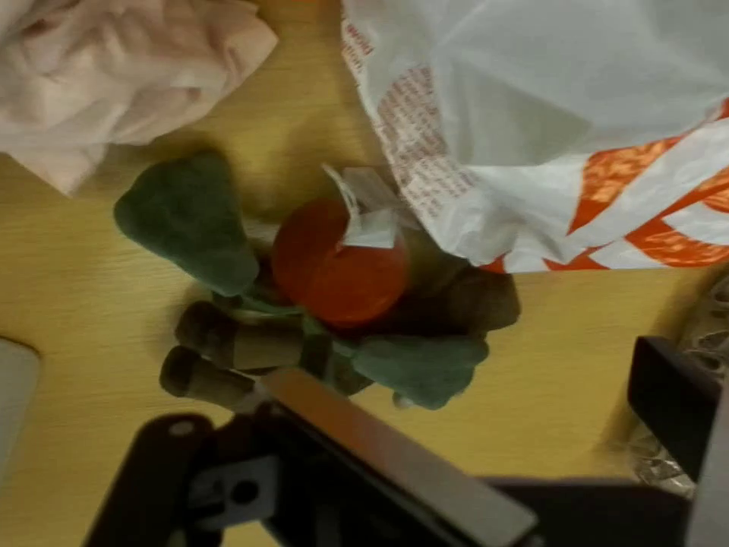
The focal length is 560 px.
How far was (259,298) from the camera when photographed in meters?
0.30

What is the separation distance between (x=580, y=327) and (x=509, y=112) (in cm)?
27.3

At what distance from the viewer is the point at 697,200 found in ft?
0.77

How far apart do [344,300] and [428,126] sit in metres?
0.10

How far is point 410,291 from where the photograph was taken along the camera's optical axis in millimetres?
344

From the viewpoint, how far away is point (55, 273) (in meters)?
0.34

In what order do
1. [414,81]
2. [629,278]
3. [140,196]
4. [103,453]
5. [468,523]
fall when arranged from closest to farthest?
1. [468,523]
2. [414,81]
3. [140,196]
4. [629,278]
5. [103,453]

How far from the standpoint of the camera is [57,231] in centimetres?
32.5

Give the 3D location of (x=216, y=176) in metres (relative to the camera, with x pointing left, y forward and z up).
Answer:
(0.078, 0.296, 0.051)

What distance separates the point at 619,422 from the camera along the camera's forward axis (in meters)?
0.50

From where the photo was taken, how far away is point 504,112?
0.19 metres

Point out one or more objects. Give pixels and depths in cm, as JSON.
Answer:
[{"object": "leaf", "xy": [190, 220], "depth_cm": 28.3}, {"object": "plush toys", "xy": [339, 289], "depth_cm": 28.6}]

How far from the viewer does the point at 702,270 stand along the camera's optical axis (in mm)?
393

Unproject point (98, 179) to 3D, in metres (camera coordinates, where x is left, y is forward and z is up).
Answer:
(0.145, 0.307, 0.051)

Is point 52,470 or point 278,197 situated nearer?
point 278,197

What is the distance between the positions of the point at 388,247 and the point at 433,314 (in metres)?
0.07

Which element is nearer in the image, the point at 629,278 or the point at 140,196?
the point at 140,196

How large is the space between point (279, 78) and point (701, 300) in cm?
34.2
